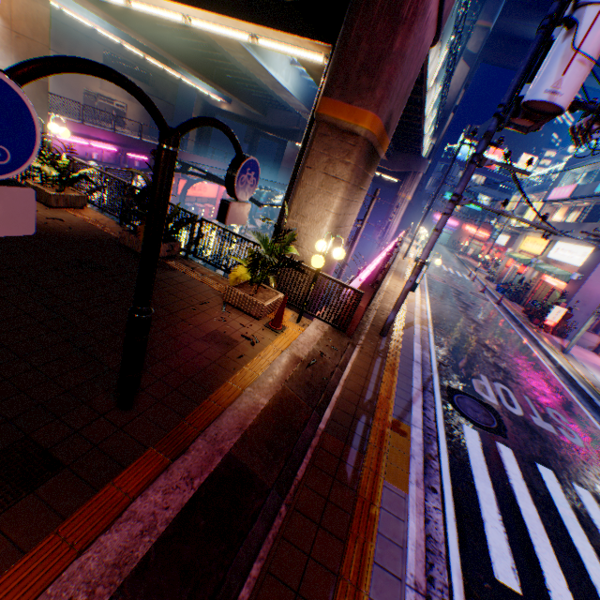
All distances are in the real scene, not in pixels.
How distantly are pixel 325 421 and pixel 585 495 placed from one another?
18.4 feet

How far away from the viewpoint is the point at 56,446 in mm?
3062

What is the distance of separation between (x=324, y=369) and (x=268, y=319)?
184 centimetres

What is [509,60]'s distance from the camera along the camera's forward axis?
37781 millimetres

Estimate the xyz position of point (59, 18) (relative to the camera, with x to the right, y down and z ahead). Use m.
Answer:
(-26.53, -31.08, 33.09)

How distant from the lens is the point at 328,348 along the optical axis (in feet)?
22.5

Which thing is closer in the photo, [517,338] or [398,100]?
[398,100]

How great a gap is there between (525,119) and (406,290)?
4624 mm

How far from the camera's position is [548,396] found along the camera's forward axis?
9828mm

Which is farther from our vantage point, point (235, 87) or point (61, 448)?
point (235, 87)

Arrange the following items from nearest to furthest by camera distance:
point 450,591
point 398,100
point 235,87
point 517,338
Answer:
point 450,591 → point 398,100 → point 517,338 → point 235,87

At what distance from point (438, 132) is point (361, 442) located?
37.7 m

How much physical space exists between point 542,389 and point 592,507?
5288 mm

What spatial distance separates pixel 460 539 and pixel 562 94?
7.75 m

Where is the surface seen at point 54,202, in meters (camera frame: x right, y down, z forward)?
(-6.81, -2.70, 8.34)

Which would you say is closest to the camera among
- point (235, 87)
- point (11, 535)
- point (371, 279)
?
point (11, 535)

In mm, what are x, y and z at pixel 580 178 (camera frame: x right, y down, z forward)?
(23647, -10225, 25266)

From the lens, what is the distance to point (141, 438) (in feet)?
11.3

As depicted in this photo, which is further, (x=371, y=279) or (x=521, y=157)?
(x=521, y=157)

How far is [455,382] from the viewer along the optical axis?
8383 millimetres

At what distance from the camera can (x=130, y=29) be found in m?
20.4

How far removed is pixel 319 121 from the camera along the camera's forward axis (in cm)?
725

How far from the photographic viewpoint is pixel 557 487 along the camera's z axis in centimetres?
583
